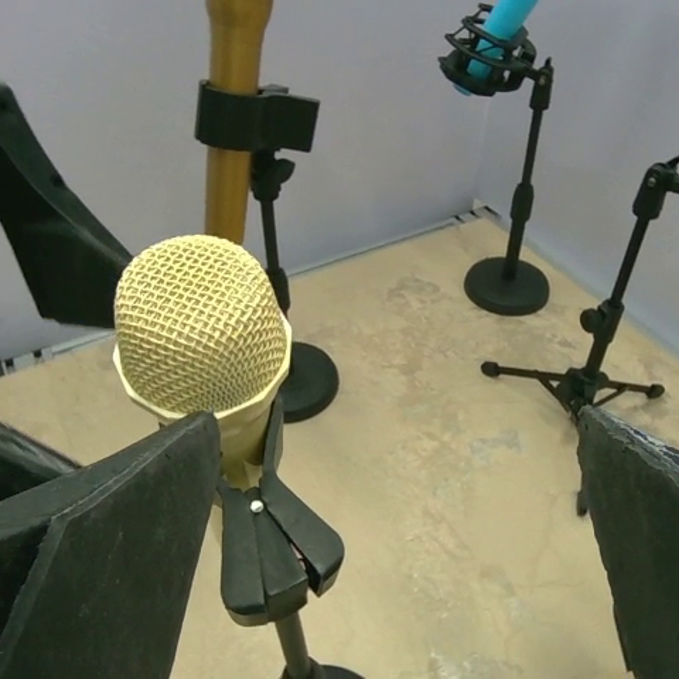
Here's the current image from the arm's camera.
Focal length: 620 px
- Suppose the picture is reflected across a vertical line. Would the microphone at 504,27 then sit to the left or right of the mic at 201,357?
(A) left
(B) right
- A
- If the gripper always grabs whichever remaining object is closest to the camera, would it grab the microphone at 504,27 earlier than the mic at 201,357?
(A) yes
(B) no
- B
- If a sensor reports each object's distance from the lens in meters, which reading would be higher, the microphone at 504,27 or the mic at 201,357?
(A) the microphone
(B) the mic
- A
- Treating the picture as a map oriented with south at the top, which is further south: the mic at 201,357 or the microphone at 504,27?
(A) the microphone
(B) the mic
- A
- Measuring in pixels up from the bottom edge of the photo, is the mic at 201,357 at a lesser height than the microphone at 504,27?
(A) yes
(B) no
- A
